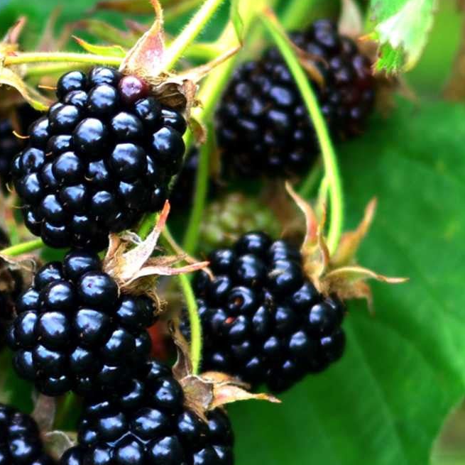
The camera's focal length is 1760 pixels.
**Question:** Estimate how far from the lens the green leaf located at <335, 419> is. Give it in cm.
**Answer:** I'd estimate 24.9 cm.

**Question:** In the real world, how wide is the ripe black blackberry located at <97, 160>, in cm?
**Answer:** 2.1 cm, roughly.

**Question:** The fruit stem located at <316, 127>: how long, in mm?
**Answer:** My estimate is 32 mm.

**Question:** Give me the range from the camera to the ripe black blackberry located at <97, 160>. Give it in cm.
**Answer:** Its depth is about 19.5 cm.

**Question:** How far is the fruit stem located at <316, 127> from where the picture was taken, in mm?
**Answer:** About 227 mm.

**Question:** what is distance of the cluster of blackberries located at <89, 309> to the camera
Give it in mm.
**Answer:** 196 mm.

